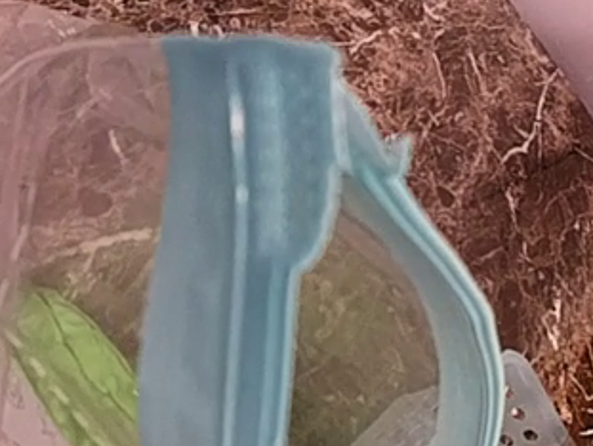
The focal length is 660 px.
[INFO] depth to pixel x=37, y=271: 274 mm.
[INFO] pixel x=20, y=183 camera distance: 283 mm.
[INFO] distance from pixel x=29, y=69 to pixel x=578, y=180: 480 mm.
